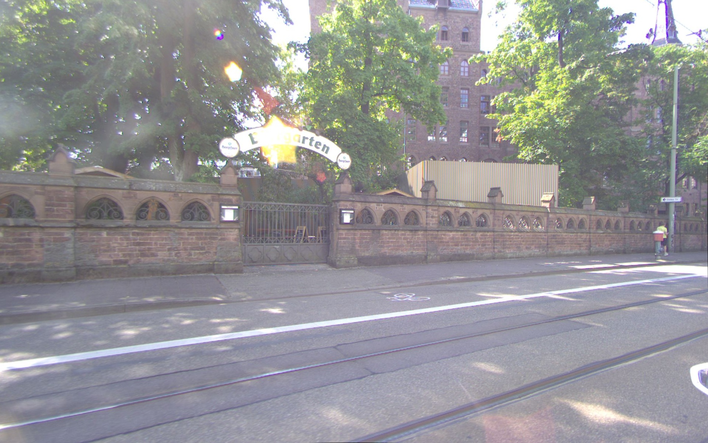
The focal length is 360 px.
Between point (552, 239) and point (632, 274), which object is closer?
point (632, 274)

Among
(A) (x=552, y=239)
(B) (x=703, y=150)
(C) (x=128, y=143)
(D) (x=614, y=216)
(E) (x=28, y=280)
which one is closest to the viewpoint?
(E) (x=28, y=280)

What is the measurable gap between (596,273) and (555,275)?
66.2 inches

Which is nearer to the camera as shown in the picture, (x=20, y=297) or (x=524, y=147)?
(x=20, y=297)

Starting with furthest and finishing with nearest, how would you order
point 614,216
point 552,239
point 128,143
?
1. point 614,216
2. point 552,239
3. point 128,143

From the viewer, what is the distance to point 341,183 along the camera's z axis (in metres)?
11.4

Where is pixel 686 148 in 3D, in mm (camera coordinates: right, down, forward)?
(23928, -5253, 26323)

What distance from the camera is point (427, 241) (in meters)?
13.1

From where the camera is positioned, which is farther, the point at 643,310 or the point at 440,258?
the point at 440,258

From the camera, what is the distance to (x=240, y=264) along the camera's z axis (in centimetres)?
1002

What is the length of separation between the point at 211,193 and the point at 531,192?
16.5m

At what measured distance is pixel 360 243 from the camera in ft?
38.5

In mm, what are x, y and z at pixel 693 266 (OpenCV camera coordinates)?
(13273, 1595, 14299)

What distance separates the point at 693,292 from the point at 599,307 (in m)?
3.37

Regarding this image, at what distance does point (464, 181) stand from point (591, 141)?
7217mm

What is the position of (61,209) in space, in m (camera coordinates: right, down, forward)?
(-6.41, -0.31, 7.88)

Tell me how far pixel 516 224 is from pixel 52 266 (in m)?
17.6

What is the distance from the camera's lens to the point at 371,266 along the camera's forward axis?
1125 cm

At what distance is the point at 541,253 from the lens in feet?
53.6

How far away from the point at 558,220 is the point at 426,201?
8.40m

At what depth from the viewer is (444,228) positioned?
13.6 metres

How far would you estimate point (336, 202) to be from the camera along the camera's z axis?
11301mm

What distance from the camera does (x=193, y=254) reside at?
9.24 m
